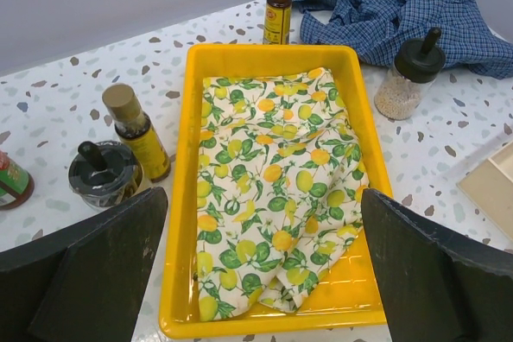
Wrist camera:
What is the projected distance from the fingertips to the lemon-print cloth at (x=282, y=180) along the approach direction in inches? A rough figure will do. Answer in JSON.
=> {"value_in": 6}
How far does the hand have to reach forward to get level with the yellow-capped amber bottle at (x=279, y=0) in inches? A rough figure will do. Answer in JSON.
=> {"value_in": 15}
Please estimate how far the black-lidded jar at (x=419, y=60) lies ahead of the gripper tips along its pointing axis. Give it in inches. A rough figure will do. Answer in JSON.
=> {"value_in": 11}
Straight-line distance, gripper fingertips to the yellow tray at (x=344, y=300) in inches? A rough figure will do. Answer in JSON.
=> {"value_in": 11}
